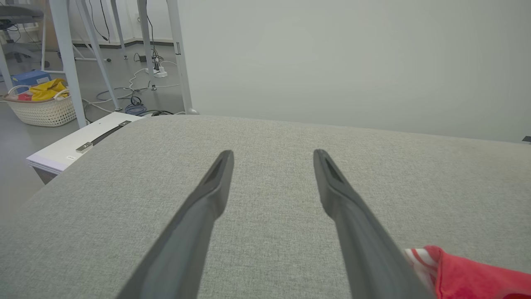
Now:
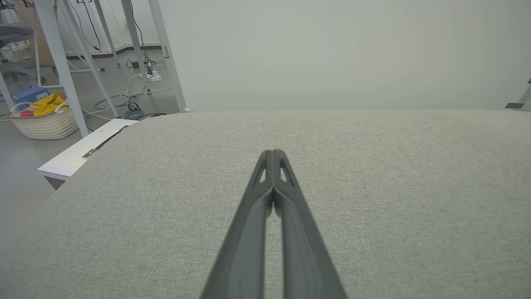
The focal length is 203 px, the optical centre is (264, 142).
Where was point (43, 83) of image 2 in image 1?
[46, 67]
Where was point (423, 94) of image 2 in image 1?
[441, 118]
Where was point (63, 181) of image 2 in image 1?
[53, 175]
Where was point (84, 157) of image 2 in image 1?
[77, 150]
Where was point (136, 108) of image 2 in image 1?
[138, 102]
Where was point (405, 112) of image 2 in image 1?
[430, 137]
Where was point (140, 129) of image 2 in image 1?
[141, 128]
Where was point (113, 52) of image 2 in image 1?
[122, 44]
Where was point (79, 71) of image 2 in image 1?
[84, 59]
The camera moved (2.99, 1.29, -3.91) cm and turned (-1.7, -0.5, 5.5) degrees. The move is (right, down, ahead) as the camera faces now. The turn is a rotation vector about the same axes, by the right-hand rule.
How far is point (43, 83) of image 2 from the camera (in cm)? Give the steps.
Same point in image 1: (46, 67)
Lens distortion: too large to triangulate
Depth by eye ≈ 176.7 cm
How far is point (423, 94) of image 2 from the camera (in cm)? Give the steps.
Same point in image 1: (441, 118)
Lens distortion: too large to triangulate
Depth by eye ≈ 65.0 cm
